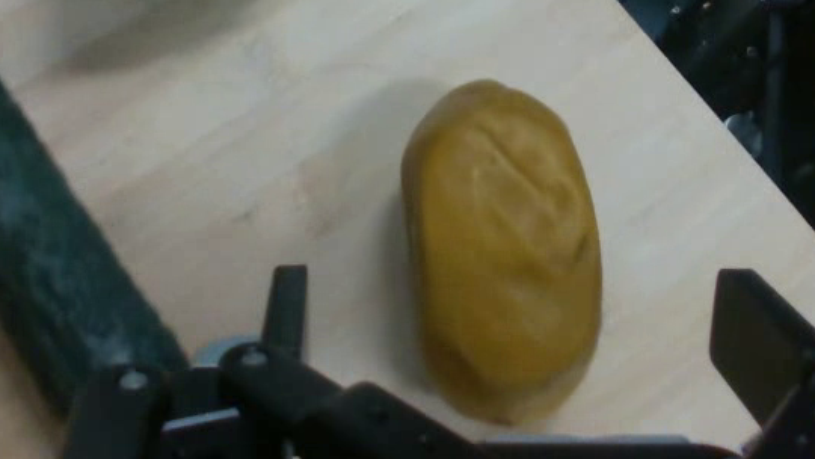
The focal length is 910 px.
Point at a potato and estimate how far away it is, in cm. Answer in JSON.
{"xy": [501, 228], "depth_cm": 22.8}
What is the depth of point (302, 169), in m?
0.286
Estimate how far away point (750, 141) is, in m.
0.612
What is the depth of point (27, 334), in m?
0.238
